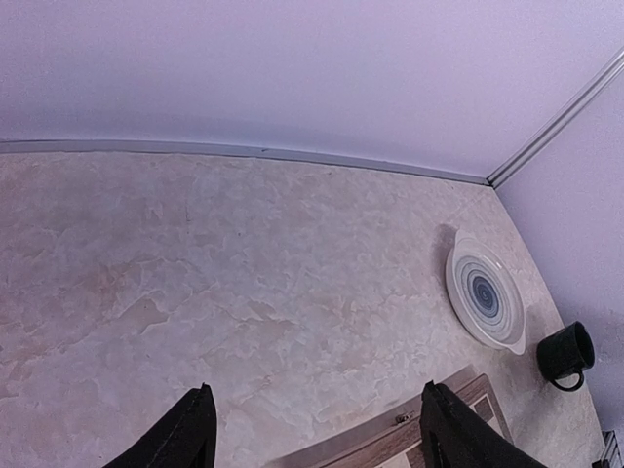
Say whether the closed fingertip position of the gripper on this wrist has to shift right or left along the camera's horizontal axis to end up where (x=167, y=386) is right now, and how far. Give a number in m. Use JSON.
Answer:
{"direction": "left", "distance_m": 0.120}

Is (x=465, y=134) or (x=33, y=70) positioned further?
(x=465, y=134)

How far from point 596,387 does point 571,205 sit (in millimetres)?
454

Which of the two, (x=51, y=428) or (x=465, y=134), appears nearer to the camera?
(x=51, y=428)

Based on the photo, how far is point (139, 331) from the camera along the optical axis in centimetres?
25.8

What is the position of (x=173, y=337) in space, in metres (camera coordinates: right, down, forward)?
(-0.120, 0.088, 0.269)

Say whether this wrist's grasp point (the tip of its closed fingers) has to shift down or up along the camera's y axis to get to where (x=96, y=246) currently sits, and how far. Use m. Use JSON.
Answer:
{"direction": "up", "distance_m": 0.040}

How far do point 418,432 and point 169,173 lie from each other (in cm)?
38.3

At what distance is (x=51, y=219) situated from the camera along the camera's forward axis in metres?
0.264

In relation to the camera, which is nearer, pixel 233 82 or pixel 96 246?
pixel 96 246

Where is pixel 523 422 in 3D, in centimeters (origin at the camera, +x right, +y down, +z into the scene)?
(31.5, 28.3, 39.7)

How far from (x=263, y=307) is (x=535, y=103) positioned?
2.211 feet

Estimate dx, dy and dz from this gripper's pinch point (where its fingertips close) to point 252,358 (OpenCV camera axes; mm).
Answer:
(-56, 61, 199)

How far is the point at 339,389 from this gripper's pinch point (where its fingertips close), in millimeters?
243

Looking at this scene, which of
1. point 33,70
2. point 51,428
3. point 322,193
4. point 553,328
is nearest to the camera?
point 51,428

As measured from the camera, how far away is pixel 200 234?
1.108 feet

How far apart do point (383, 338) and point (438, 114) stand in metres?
0.386

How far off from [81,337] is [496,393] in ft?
1.650

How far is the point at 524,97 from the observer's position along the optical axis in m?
0.556

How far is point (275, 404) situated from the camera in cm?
27.8

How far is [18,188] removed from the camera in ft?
0.845

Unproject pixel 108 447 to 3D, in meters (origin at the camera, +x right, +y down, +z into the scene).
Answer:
(-0.155, 0.161, 0.194)

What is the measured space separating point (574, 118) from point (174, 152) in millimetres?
849

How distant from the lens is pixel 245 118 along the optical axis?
1.391ft

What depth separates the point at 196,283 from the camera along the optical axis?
30.8cm

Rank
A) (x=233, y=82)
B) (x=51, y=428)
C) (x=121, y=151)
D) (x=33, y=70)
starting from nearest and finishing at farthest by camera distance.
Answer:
(x=51, y=428) → (x=33, y=70) → (x=121, y=151) → (x=233, y=82)

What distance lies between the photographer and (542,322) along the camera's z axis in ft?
1.857
